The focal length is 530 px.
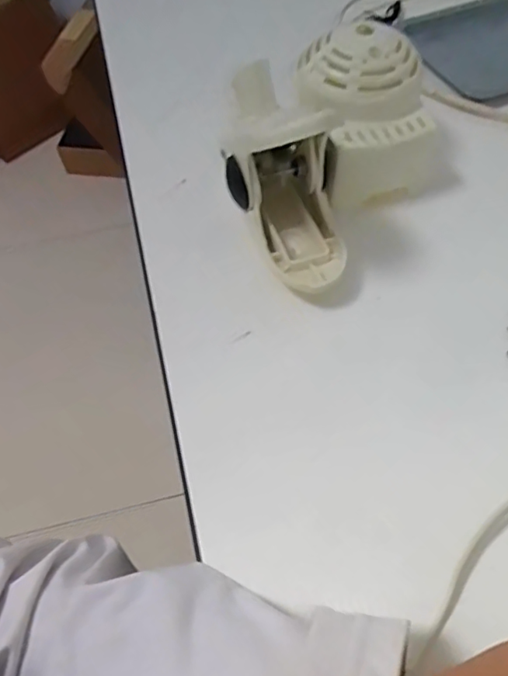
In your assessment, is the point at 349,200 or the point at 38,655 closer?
the point at 38,655

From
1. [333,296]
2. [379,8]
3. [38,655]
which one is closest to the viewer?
[38,655]

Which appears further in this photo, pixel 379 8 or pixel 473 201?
pixel 379 8

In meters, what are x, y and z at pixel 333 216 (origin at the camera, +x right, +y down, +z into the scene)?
(0.053, -0.078, 0.354)

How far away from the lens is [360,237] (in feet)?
1.160

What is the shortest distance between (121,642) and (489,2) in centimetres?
60.3

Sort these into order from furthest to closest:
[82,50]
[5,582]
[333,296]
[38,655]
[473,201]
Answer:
[82,50]
[473,201]
[333,296]
[5,582]
[38,655]

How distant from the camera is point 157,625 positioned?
196mm

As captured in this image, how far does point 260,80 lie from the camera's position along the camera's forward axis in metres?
0.343

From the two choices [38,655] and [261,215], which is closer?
[38,655]

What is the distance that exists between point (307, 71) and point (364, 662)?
354 millimetres

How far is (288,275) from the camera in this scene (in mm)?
331

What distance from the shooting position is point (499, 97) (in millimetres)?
449

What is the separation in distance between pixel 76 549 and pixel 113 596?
45 millimetres

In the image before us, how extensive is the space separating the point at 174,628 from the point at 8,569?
86mm

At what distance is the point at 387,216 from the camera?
37.0cm

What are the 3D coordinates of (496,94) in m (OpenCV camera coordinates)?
(0.200, -0.199, 0.451)

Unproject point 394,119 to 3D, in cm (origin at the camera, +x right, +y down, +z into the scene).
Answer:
(9.3, -14.2, 36.0)

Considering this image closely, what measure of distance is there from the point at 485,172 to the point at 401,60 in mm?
98

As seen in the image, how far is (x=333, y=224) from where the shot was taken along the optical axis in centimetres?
35.1

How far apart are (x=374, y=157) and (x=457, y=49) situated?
208mm

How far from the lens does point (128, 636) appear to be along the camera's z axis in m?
0.195

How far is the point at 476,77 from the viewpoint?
0.462 meters
